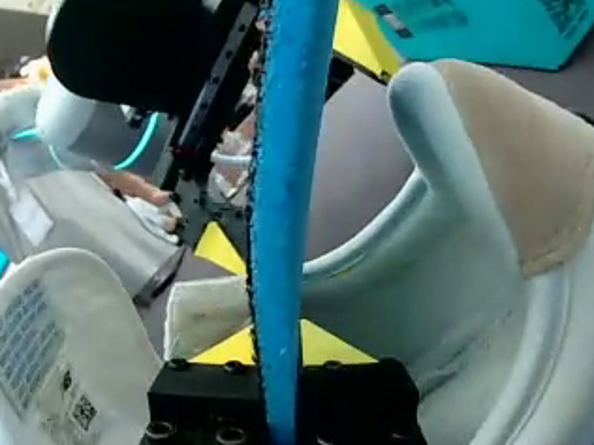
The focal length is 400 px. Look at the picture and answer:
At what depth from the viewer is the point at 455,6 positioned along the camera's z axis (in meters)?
0.274

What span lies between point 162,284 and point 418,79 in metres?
0.779

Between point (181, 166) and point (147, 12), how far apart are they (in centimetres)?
8.1

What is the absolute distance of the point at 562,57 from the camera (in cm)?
21.5

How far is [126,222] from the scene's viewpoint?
94.3cm

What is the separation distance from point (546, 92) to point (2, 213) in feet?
3.428

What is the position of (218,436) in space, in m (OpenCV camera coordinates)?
(-0.015, 0.042, 0.068)

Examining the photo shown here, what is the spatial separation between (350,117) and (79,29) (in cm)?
46.2

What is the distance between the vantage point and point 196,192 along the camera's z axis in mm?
189

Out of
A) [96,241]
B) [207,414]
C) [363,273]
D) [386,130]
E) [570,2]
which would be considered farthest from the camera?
[96,241]

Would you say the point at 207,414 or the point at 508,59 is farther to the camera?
the point at 508,59

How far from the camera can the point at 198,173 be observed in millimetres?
199

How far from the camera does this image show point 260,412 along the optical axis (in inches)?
2.97

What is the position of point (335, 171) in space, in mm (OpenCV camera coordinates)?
(45, -59, 457)

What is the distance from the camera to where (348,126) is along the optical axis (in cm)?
54.5

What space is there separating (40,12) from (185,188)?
640.0 centimetres

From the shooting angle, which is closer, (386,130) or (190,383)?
(190,383)

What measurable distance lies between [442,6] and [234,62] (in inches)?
8.79

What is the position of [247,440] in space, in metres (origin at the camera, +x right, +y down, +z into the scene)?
(-0.009, 0.043, 0.069)

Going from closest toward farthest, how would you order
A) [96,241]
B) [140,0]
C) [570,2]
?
1. [140,0]
2. [570,2]
3. [96,241]

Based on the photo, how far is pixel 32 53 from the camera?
494.2 centimetres

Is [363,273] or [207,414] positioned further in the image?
[363,273]

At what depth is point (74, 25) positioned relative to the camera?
0.473 ft
